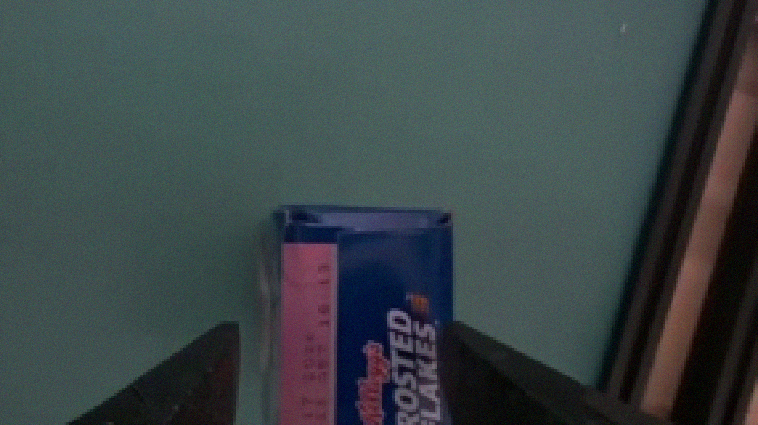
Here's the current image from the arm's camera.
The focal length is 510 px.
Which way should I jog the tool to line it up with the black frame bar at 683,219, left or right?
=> Easy: right.
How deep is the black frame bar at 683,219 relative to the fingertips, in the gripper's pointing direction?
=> Roughly 5.3 in.
